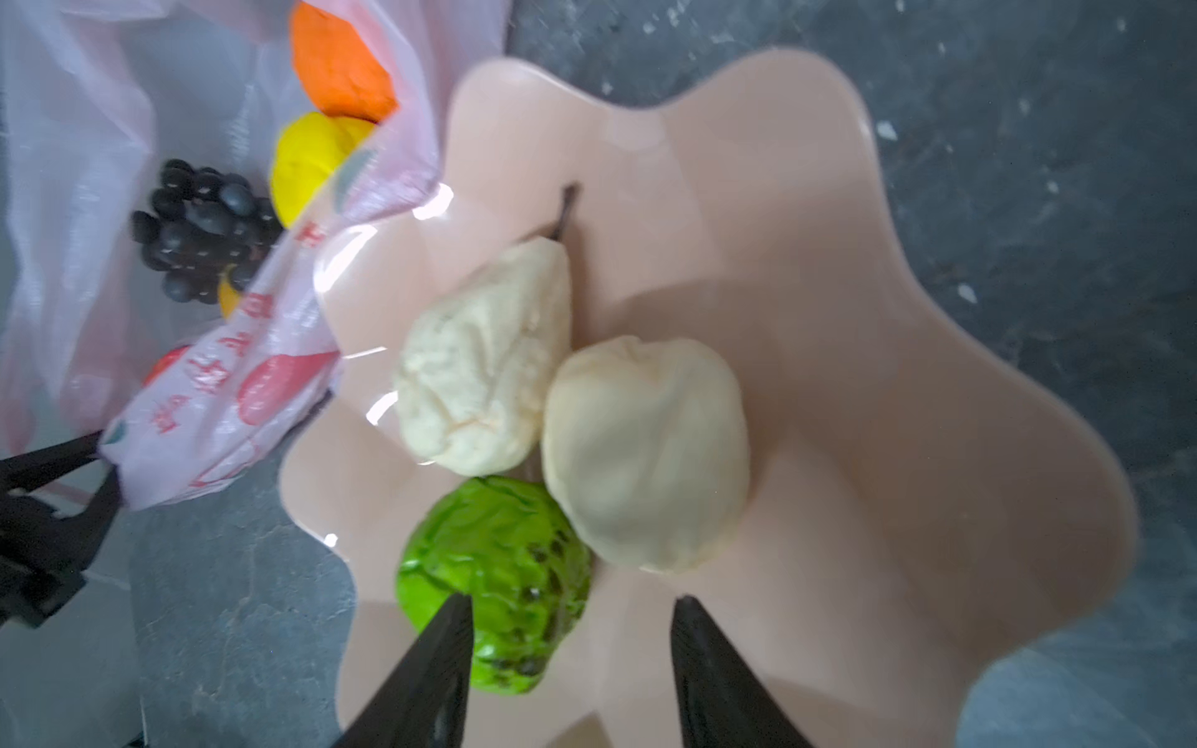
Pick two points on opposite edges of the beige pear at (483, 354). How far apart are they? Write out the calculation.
Real size ≈ 8.3 cm
Endpoints: (444, 467), (524, 241)
Size in pixels = √((524 − 444)² + (467 − 241)²) = 240 px
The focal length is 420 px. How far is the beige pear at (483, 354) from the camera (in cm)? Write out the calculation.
Depth = focal length × real size ÷ size in pixels = 420 × 8.3 ÷ 240 = 14.5 cm
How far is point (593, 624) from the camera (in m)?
0.172
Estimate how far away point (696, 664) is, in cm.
7.4
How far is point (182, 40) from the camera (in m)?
0.273
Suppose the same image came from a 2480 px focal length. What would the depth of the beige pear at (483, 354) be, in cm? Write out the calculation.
Depth = focal length × real size ÷ size in pixels = 2480 × 8.3 ÷ 240 = 85.8 cm
